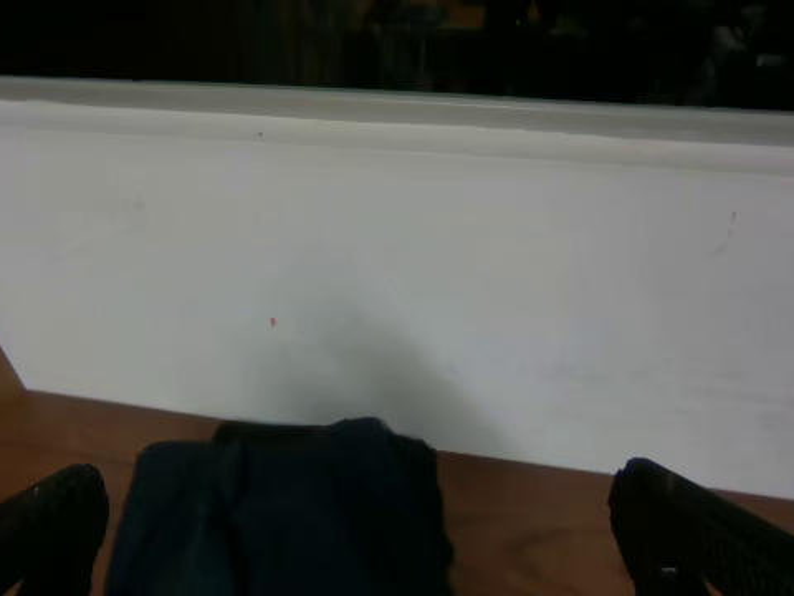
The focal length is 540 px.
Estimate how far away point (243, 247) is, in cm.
47.2
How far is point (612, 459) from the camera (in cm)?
55.9
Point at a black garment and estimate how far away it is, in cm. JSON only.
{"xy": [288, 512], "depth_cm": 46.1}
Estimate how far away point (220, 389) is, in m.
0.604
